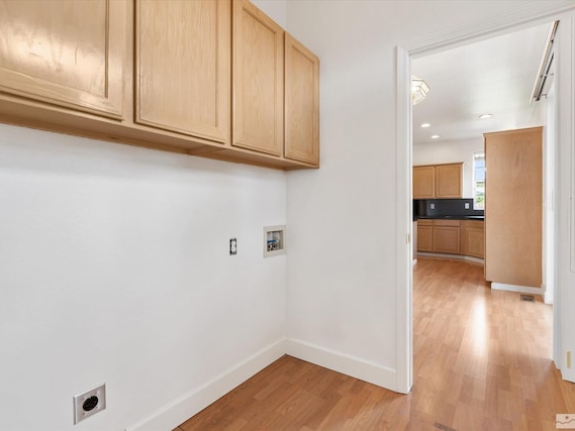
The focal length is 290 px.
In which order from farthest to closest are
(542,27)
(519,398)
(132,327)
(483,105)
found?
(483,105), (542,27), (519,398), (132,327)

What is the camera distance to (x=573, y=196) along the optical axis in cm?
195

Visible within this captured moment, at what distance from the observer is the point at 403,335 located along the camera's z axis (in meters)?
1.80

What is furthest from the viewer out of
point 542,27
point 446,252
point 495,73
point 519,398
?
point 446,252

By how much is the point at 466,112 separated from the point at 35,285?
571 cm

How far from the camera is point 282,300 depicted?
7.66 ft

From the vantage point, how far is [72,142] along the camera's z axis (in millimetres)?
1190

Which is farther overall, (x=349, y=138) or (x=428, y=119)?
(x=428, y=119)

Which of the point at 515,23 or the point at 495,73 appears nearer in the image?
the point at 515,23

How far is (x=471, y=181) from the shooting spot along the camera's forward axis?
6603 mm

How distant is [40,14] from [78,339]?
3.87 feet

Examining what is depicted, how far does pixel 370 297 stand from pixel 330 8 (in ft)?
6.93

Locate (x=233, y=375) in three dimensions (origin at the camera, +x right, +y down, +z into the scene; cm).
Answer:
(-35, 106, 189)

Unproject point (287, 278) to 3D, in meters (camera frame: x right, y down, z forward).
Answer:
(0.00, 0.52, 2.36)

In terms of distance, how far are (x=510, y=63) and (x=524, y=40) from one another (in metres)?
0.48

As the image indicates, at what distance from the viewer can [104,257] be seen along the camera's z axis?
1288mm

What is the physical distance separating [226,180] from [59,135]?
884 millimetres

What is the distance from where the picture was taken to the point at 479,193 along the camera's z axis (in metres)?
6.58

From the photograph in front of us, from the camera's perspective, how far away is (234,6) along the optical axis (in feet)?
4.93

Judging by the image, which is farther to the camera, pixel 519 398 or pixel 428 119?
pixel 428 119

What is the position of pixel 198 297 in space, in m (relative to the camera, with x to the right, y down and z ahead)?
(-0.52, 0.48, 1.69)

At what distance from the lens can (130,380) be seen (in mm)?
1381

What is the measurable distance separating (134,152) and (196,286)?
0.80 m
